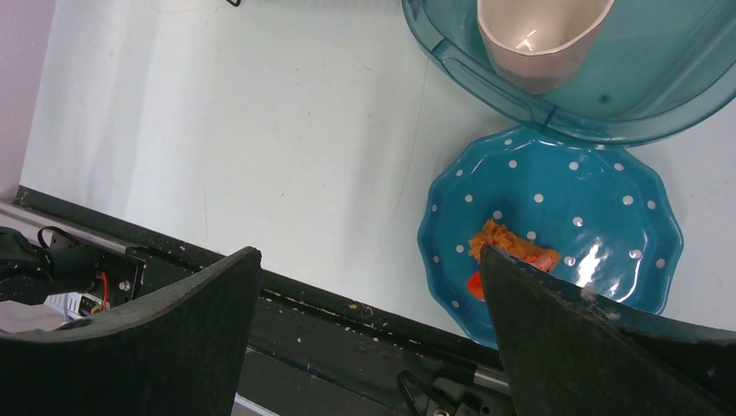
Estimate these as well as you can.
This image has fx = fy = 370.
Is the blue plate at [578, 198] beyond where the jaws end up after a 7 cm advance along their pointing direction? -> Yes
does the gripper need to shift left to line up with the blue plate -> No
